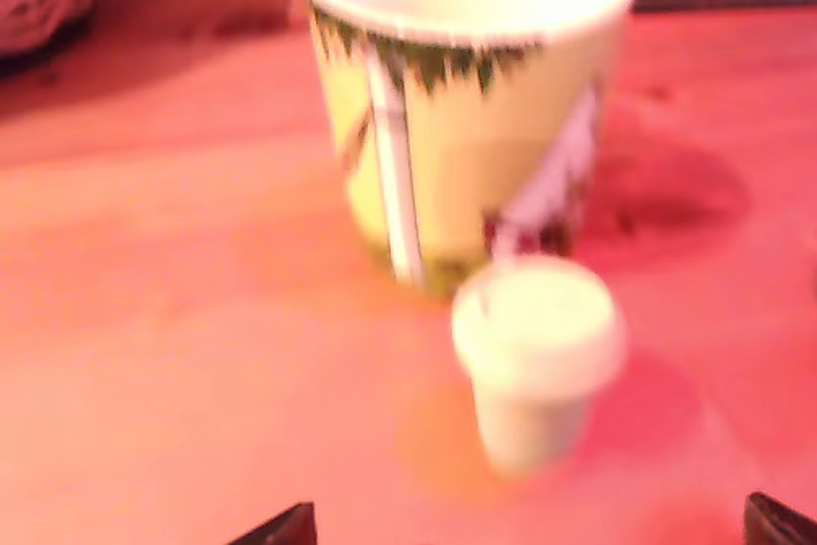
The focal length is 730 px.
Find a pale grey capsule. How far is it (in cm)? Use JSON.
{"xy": [538, 357], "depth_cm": 14.4}
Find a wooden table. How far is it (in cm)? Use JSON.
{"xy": [169, 369], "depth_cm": 19.3}
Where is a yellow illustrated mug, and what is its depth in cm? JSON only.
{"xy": [469, 101], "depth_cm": 16.6}
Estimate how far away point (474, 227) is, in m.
0.194
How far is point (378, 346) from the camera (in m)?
0.202
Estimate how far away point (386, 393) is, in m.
0.190
